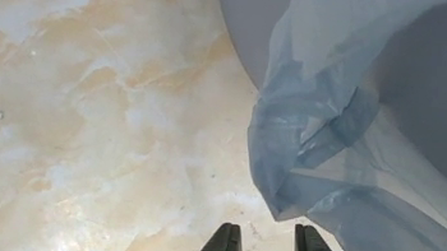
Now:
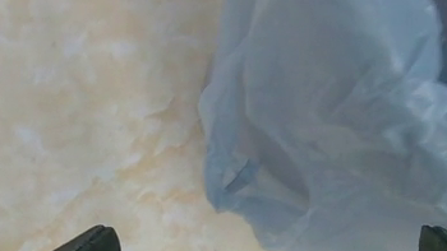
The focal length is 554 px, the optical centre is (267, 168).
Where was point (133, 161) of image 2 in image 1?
[74, 5]
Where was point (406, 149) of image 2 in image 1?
moved
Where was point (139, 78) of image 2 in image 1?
out of view
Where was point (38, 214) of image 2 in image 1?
out of view
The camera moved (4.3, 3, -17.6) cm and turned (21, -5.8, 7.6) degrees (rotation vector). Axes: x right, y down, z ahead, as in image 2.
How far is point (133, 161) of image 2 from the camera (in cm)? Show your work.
Match in image 1: (74, 5)
Lens distortion: small
With the camera's turn undone = (74, 5) rotated by (-21, 5.8, -7.6) degrees = (135, 235)
Disparity in y = 235 - 161 = 74 px
Pixels from centre = 235 - 168 = 67 px
Depth = (focal length * move down - pixels from centre * move ahead) / disparity = (554 * 3 - 67 * (-17.6)) / 74 = (1662 - (-1179.2)) / 74 = 2841.2 / 74 = 38.4 cm
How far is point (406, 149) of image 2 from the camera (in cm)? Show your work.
Match in image 1: it moved, so can't triangulate
Depth ≈ 14.3 cm
